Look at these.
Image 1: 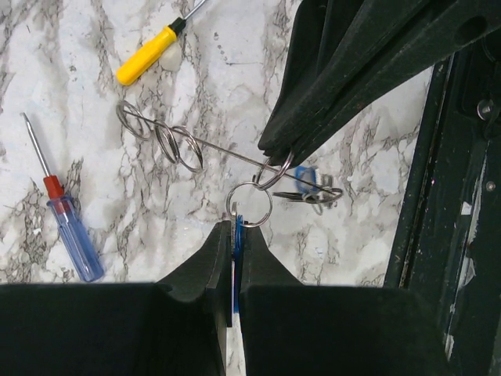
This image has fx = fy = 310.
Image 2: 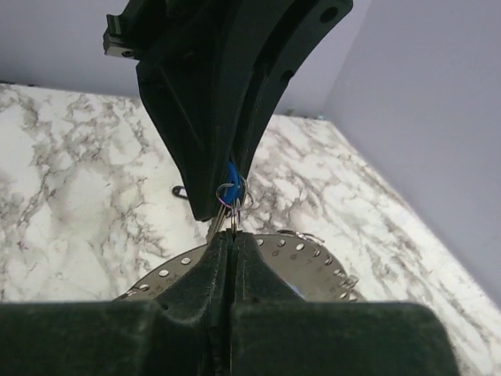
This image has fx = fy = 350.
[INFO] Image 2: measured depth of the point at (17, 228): 38.1 centimetres.
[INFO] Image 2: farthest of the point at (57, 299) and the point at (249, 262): The point at (57, 299).
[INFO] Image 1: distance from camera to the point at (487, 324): 37.5 centimetres.
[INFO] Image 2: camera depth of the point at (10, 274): 33.9 centimetres.
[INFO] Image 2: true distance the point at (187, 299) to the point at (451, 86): 67.8 centimetres.
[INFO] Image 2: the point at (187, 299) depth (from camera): 7.7 centimetres.
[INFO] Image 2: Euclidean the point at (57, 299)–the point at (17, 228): 10.7 centimetres.
